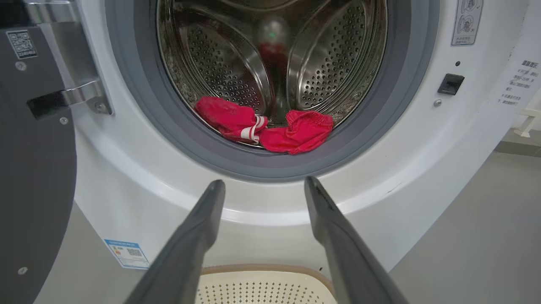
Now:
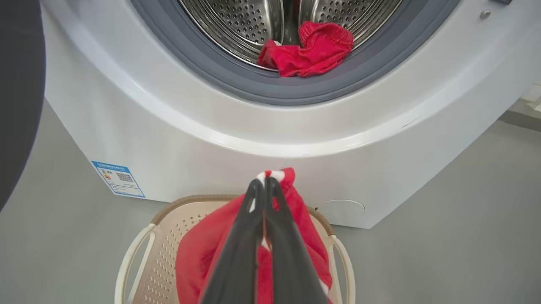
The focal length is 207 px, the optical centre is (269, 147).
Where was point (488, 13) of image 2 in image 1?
[440, 102]
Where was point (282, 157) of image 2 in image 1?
[284, 225]
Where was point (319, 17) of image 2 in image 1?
[304, 89]
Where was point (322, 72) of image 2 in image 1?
[308, 150]
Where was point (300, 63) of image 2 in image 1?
[289, 143]
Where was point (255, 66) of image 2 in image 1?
[251, 146]
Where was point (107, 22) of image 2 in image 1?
[126, 132]
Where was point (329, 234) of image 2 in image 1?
[336, 301]
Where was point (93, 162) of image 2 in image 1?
[105, 240]
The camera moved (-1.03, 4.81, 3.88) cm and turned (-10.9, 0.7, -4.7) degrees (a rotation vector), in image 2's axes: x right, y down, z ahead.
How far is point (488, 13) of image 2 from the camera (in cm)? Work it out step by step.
Same point in image 1: (440, 102)
Lens distortion: too large to triangulate
Estimated depth ≈ 17.8 cm
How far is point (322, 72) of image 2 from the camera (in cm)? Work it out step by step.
Same point in image 1: (308, 150)
Lens distortion: small
Corrected for the turn = (308, 150) rotated by (10.9, -0.7, 4.7) degrees = (307, 113)
Shift in y = 113 - 72 = 41 px
Pixels from centre = 113 - 147 = -34 px
Depth = (focal length · move down - pixels from centre · move ahead) / shift = (207 · 4.81 - (-34) · 3.88) / 41 = (995.67 - (-131.92)) / 41 = 1127.59 / 41 = 27.5 cm
